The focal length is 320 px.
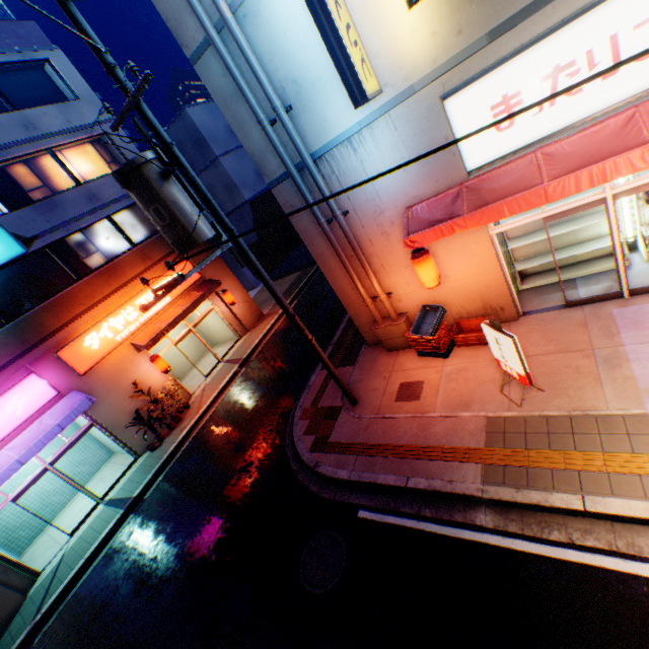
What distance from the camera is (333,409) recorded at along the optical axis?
928cm

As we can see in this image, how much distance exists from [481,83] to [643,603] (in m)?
7.89

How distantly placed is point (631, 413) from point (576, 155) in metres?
4.30

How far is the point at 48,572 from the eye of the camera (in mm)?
10516

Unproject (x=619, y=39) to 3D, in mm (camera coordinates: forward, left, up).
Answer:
(4867, -4418, 4282)

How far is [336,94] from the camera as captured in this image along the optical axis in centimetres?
657

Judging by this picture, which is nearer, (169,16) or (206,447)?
(169,16)

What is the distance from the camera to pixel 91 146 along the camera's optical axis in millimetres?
14586

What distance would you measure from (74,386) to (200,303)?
6002mm

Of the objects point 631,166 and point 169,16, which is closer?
point 631,166

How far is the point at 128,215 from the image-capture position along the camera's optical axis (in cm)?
1525

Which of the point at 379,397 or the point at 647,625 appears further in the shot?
the point at 379,397

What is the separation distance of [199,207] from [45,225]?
10051 mm

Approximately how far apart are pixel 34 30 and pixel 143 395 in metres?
15.5

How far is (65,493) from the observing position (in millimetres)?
13734

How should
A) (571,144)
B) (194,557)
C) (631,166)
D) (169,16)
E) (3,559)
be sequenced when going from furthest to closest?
(3,559) > (194,557) > (169,16) > (571,144) > (631,166)

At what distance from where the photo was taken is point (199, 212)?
5.88 metres

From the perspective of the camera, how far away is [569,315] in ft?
24.3

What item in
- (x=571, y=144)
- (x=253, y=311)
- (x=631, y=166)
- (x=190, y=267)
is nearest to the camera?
(x=631, y=166)

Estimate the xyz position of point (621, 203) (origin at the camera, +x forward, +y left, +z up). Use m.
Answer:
(7.42, -6.78, 2.77)

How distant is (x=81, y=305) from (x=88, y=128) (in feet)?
26.0

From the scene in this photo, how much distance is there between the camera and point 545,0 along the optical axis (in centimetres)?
476

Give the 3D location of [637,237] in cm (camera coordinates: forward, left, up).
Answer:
(764, -737, 204)
